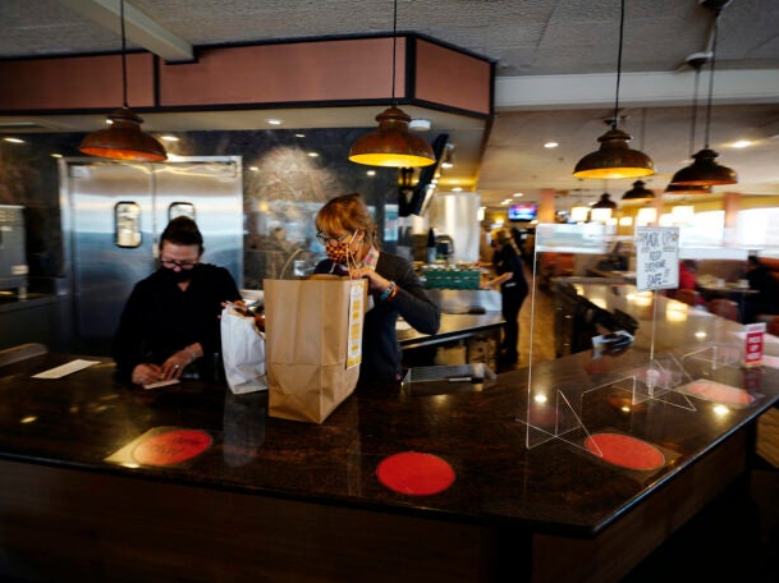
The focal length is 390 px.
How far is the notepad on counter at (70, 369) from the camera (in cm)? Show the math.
Edges: (32, 377), (100, 361)
Physical span ≈ 32.7 cm
Apparent span = √((100 - 32)² + (377 - 361)²) = 70 px
Distance = focal length · physical span / apparent span = 390 · 32.7 / 70 = 182.2 cm
